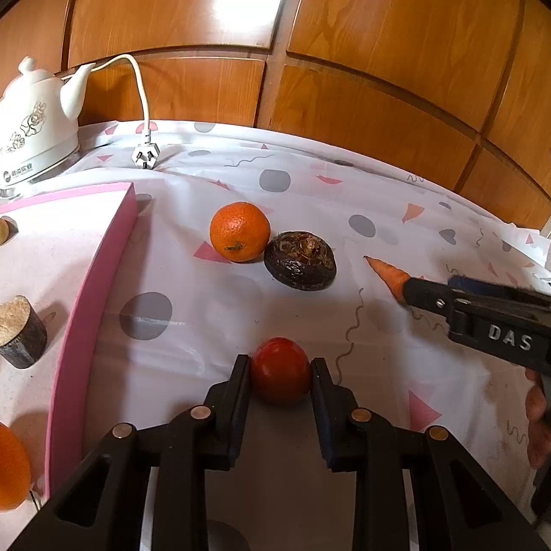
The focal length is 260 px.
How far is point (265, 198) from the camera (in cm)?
23.3
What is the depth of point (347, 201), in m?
0.25
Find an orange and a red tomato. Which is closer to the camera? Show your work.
Orange: at (240, 228), depth ~ 15.0 cm
Red tomato: at (280, 366), depth ~ 10.4 cm
Comparison: 10.4 < 15.0
Closer to the camera: red tomato
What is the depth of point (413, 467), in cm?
6.2
